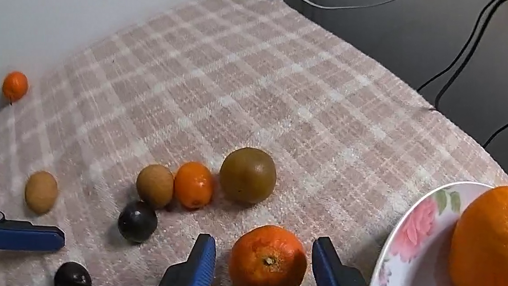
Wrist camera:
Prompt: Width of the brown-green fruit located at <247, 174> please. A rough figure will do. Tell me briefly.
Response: 3 cm, roughly.

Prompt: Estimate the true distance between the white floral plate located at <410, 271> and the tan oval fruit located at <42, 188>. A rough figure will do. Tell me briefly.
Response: The distance is about 24 cm.

